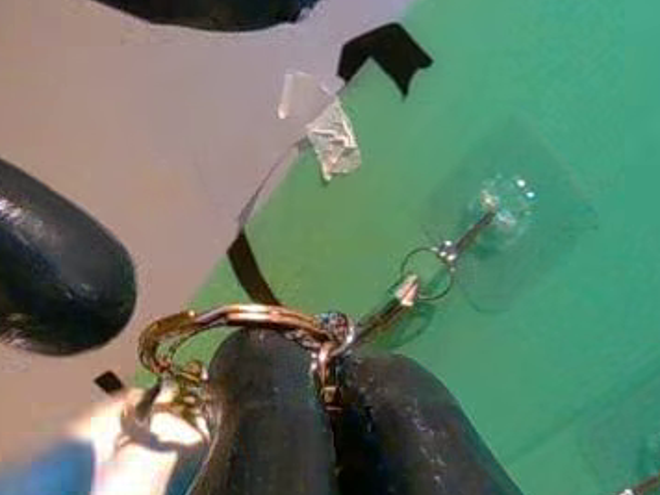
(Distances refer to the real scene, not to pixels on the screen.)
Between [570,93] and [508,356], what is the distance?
87 mm

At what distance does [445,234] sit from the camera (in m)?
0.28

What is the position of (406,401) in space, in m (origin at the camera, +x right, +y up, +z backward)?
(0.008, -0.016, -0.077)

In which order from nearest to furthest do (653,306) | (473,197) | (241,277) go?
(653,306)
(473,197)
(241,277)

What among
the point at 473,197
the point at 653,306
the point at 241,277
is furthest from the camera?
the point at 241,277

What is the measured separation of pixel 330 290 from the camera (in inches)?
12.72

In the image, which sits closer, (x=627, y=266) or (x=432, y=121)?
(x=627, y=266)

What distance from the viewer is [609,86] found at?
241 millimetres

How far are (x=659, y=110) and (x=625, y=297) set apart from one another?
55 mm

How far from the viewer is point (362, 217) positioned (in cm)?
31.3

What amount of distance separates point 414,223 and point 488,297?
0.147 ft

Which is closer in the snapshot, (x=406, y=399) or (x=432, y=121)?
(x=406, y=399)

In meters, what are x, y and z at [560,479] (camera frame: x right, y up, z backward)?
(0.073, -0.073, -0.238)

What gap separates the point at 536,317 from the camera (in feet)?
0.82

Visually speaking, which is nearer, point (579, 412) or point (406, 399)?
point (406, 399)

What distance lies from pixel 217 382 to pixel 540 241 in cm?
18.7

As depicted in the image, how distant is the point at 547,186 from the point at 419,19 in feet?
0.30

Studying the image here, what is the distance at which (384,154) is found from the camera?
30.6 centimetres

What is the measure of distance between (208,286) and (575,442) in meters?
0.22

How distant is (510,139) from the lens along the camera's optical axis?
0.26 m

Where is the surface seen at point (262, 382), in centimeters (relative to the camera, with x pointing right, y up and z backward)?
(-0.7, -1.4, -7.8)

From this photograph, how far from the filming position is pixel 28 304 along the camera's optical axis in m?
0.07

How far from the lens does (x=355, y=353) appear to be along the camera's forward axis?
9.4 cm
